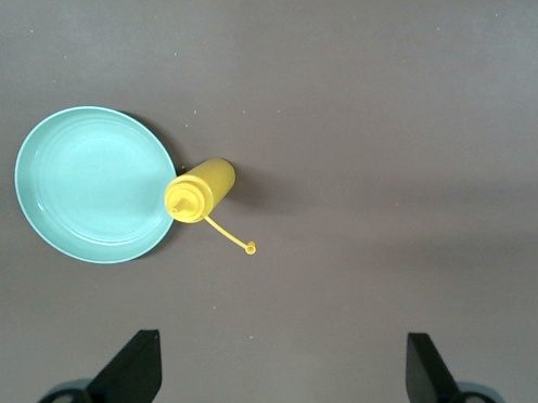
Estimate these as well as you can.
distance left right from fingers to the yellow squeeze bottle? Answer in a sentence.
=> Measured left/right from the fingertips, the yellow squeeze bottle sits 10.0 cm to the left.
remaining TCP advance to the yellow squeeze bottle? Answer in a sentence.
=> For the fingertips to be even with the yellow squeeze bottle, the arm must advance 23.1 cm.
State the up/down offset of the yellow squeeze bottle from the gripper's pointing line in the gripper's frame. Answer in a sentence.
=> The TCP, moving up or down in the tool frame to center on the yellow squeeze bottle, needs to go 2.8 cm up.
